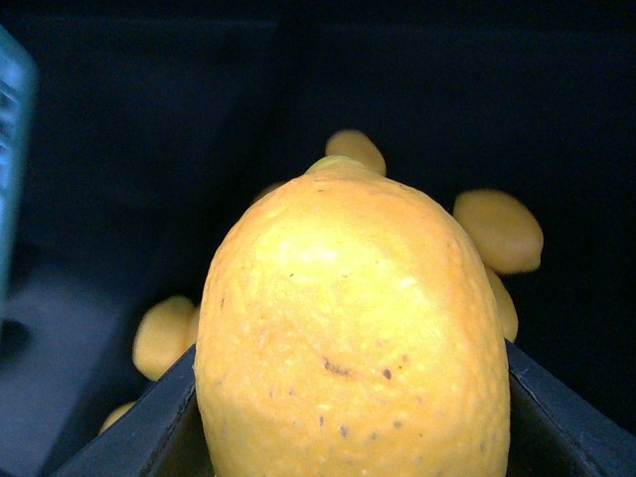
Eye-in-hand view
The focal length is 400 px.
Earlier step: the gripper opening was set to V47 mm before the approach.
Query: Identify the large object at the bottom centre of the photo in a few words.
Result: a rounded yellow lemon-like item
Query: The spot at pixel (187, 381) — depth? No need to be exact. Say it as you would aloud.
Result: Seven centimetres
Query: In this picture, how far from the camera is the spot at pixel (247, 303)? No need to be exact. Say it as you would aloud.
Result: Six centimetres
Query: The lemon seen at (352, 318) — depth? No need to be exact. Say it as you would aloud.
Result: Six centimetres
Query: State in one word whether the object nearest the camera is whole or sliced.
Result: whole
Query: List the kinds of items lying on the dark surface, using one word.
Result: produce
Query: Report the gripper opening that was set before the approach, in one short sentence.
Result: The gripper opening was set to V47 mm.
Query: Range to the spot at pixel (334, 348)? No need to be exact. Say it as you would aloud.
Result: Six centimetres
